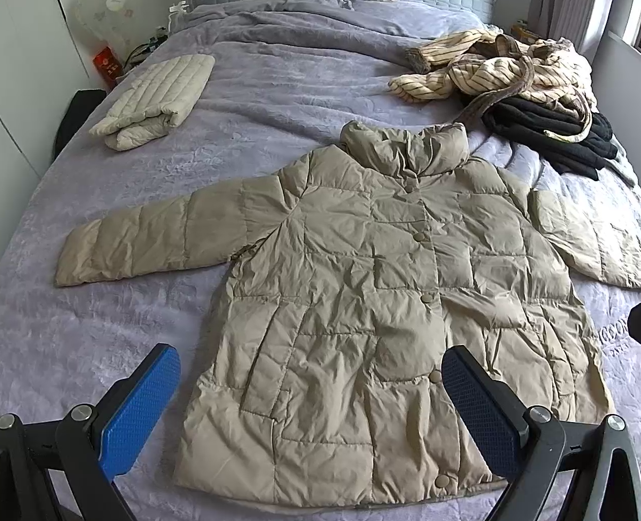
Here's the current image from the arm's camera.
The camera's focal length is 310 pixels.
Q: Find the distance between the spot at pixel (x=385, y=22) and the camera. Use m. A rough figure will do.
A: 0.99 metres
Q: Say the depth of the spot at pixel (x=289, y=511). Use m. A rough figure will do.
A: 0.25 metres
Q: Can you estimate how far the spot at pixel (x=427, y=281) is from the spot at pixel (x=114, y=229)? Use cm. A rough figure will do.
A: 51 centimetres
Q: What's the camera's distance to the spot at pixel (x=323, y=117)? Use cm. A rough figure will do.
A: 66 centimetres
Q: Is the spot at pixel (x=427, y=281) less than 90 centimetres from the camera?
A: yep
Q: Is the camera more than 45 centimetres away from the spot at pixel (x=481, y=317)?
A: nope
